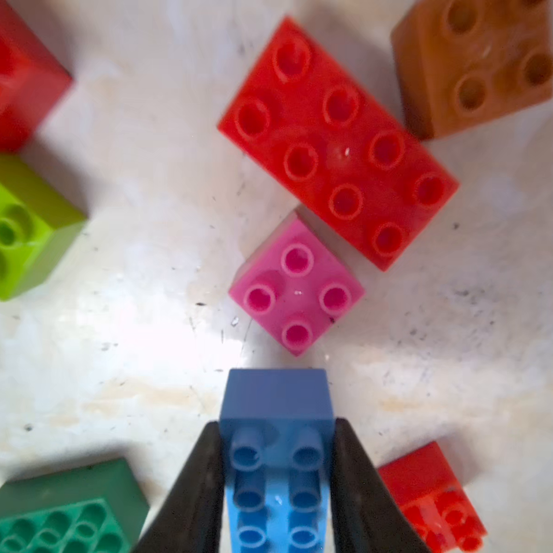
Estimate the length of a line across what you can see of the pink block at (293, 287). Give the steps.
Actual size ≈ 3.1 cm
Opposite edges: (258, 323), (330, 251)
Apparent size = sqrt((330 - 258)^2 + (323 - 251)^2) = 102 px
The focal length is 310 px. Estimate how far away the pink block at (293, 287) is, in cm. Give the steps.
Depth = focal length * actual size / apparent size = 310 * 3.1 / 102 = 9.4 cm
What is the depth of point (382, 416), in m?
0.133
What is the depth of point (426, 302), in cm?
11.8
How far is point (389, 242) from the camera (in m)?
0.090
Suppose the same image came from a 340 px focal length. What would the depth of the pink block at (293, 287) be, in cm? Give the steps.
Depth = focal length * actual size / apparent size = 340 * 3.1 / 102 = 10.3 cm
